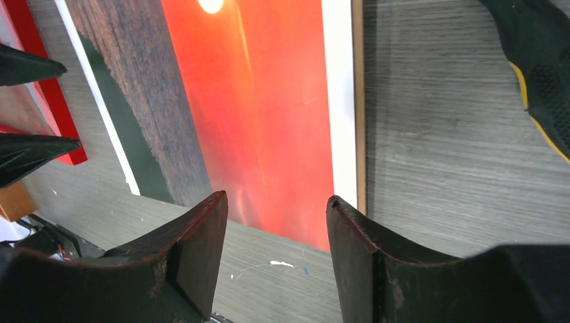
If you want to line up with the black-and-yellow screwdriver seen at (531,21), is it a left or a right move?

right

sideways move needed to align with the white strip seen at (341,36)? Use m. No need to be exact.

0.04 to the right

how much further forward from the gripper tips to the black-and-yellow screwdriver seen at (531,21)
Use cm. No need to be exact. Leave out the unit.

4

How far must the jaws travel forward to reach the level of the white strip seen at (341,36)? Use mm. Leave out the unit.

81

